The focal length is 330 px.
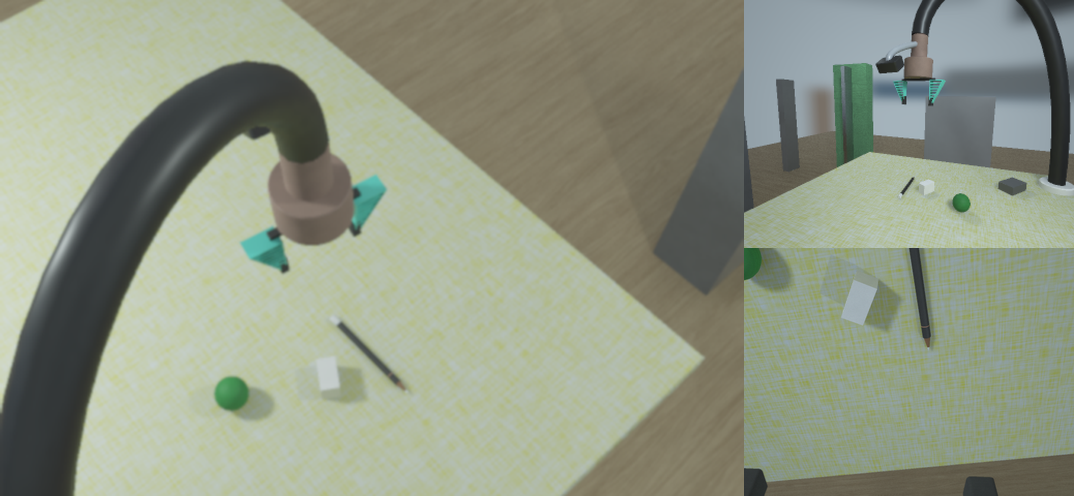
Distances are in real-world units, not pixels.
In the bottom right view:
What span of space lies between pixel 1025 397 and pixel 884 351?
19.1cm

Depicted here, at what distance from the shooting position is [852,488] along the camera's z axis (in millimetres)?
1938

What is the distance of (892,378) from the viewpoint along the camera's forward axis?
0.41 meters

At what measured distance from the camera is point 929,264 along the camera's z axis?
0.33m

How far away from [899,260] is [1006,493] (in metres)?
1.95

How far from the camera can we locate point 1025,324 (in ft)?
1.23

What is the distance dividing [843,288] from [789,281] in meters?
0.06

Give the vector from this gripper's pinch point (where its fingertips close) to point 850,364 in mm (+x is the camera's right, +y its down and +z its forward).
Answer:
(-54, -49, 276)

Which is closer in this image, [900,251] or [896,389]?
[900,251]

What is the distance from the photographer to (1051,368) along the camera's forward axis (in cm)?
40.9

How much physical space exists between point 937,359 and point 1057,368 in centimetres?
14.5

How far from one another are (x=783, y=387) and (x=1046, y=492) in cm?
197.7

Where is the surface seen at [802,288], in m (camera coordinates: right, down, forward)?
(-0.112, -0.087, 0.341)

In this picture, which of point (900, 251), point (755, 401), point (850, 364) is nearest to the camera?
point (900, 251)

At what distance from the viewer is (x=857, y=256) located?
0.33m

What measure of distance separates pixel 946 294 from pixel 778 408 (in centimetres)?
26.3

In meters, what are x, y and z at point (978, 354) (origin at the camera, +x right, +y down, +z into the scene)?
(0.081, -0.020, 0.395)

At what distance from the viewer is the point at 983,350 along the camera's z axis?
39.2 centimetres

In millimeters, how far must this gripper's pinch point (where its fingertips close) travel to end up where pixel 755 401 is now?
356

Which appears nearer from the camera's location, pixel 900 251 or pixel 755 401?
pixel 900 251

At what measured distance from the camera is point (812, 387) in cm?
41.4

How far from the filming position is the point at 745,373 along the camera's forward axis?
0.40 metres

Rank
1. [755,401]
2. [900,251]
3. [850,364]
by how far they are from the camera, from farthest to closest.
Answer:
[755,401], [850,364], [900,251]

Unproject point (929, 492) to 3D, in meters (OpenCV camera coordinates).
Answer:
(0.120, 0.714, 1.976)
